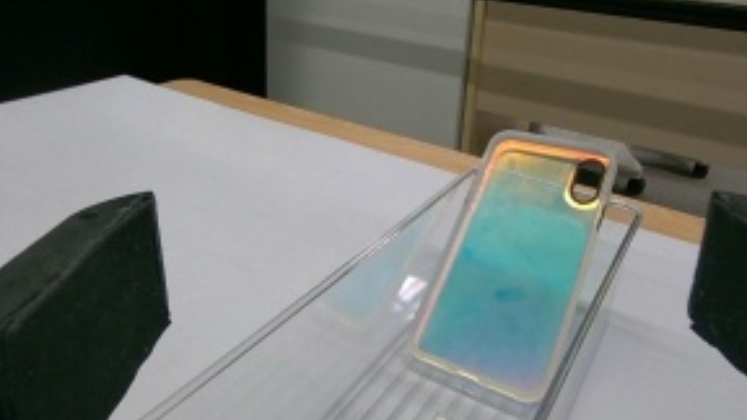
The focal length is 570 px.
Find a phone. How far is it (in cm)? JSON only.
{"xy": [499, 309], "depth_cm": 28.6}
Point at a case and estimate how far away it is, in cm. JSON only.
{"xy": [320, 408], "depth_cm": 25.2}
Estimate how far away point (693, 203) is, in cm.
180.6
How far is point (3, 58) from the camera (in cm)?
133.4
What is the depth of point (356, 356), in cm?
26.9
